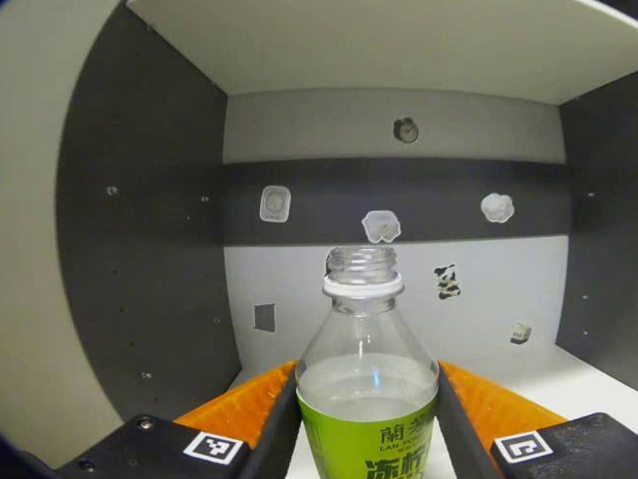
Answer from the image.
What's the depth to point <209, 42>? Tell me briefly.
I'd estimate 220 millimeters.
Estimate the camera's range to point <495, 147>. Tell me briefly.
Close to 338 millimeters.
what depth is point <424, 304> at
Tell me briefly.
Somewhere near 364 millimeters.
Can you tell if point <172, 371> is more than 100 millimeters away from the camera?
Yes.
